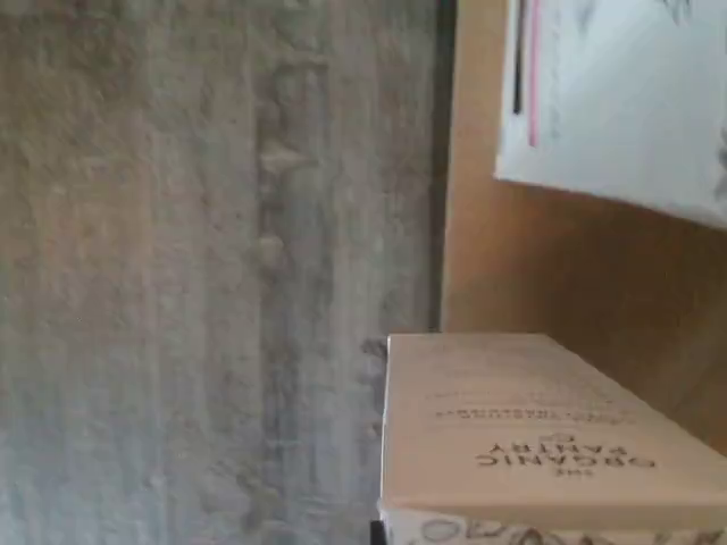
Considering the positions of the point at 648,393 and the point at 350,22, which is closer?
the point at 648,393

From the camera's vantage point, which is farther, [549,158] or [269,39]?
[269,39]

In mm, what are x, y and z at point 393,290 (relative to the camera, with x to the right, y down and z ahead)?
(11, 3, 384)

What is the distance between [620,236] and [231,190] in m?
0.198

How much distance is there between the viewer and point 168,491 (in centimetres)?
39.8

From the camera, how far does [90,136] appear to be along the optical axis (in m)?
0.356

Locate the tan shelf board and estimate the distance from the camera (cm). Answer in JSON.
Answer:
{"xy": [535, 260], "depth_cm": 31.2}

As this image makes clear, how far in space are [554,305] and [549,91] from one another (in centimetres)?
12.2

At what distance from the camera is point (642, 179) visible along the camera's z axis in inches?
6.10

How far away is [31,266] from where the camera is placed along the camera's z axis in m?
0.368

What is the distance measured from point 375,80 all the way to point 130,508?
27.8 centimetres

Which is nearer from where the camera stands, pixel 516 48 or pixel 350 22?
pixel 516 48

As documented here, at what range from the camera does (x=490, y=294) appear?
0.315m

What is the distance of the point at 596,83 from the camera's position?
7.06 inches

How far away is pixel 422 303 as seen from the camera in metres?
0.386

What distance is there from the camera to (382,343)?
1.278 ft

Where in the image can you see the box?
(546, 430)

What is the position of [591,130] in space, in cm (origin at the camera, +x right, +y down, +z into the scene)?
(5.9, -4.2, 18.6)

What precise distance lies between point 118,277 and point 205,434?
10.0 cm
